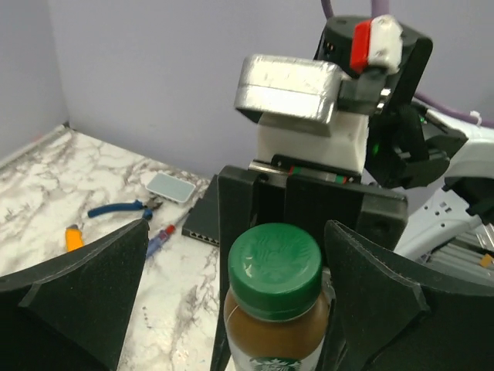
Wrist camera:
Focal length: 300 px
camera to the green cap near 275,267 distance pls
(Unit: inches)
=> I'd estimate 5.2 inches.
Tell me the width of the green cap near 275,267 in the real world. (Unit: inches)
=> I'd say 1.6 inches.
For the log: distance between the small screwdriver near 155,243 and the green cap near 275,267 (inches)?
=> Approximately 20.6 inches.
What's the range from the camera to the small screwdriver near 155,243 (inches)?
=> Close to 24.0 inches.
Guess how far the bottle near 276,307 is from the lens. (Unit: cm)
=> Its depth is about 12.2 centimetres.
